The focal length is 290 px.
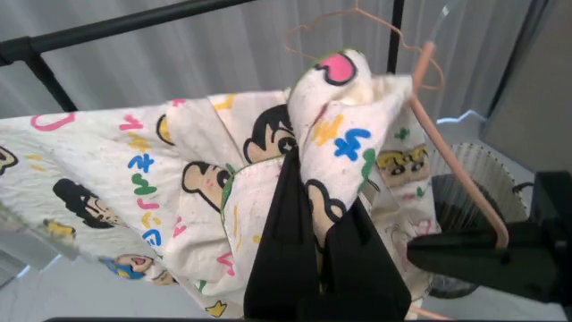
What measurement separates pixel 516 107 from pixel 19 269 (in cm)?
262.5

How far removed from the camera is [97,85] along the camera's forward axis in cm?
107.6

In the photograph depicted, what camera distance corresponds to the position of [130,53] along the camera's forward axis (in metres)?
1.047

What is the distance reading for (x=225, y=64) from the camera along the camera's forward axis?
1.182m

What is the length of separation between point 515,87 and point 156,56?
1.684 metres

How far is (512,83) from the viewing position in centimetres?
145.7

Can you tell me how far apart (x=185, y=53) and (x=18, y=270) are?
138.4 cm

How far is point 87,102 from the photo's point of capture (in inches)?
43.21

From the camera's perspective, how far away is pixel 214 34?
3.598 ft

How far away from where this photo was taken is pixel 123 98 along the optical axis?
3.747 ft

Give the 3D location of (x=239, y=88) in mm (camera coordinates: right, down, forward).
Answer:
(-191, -324, 1268)

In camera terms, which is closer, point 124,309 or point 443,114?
point 124,309

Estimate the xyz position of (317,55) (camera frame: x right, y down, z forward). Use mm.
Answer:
(147, -470, 1260)

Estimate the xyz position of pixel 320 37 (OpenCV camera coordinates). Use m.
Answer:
(0.154, -0.531, 1.218)

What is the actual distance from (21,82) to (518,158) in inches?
86.91

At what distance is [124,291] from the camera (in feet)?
4.398

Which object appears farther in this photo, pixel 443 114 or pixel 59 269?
pixel 443 114

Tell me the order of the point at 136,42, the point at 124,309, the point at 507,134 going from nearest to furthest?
the point at 136,42 < the point at 124,309 < the point at 507,134

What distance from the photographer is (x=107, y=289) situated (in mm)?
1352

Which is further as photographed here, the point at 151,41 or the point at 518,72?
the point at 518,72

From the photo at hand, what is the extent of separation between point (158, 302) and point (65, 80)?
978 mm

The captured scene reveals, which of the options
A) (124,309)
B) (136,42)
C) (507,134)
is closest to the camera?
(136,42)

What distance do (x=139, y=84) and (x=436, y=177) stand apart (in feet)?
4.025
